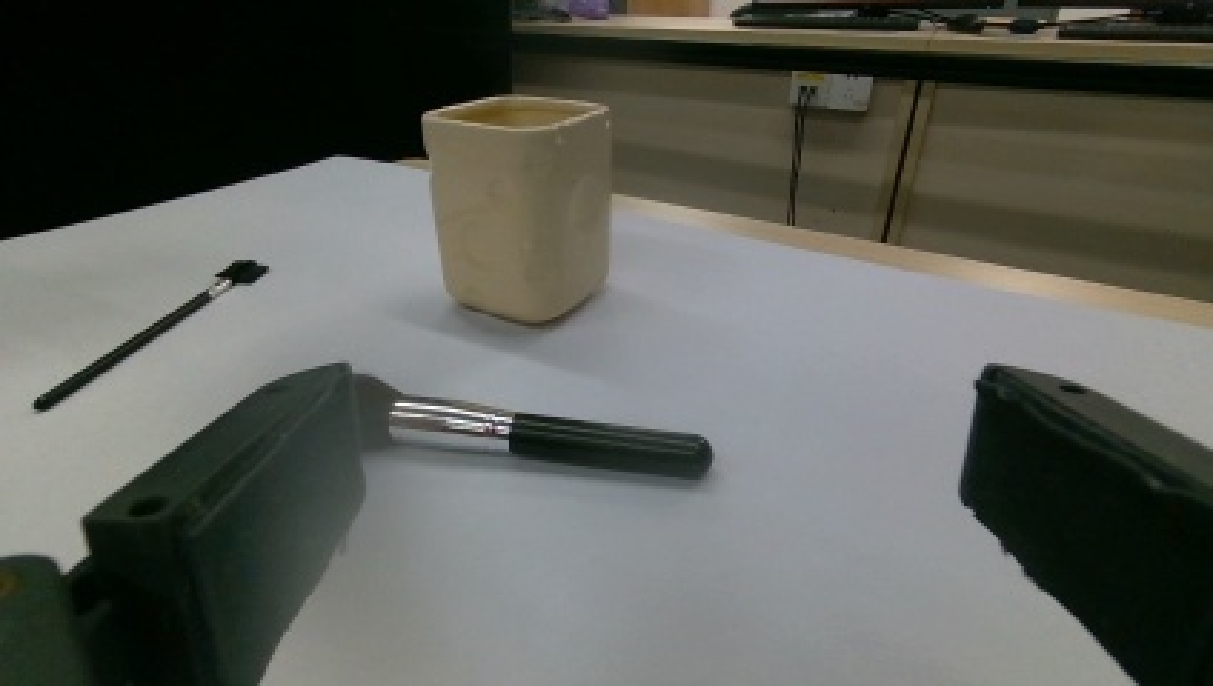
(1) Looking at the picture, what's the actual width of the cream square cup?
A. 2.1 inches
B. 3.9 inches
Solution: B.
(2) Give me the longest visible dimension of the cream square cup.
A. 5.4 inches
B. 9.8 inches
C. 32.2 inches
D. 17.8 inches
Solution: A.
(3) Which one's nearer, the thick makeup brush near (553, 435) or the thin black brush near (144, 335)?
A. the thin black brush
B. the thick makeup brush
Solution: B.
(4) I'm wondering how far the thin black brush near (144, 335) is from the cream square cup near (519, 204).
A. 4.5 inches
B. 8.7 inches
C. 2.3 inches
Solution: B.
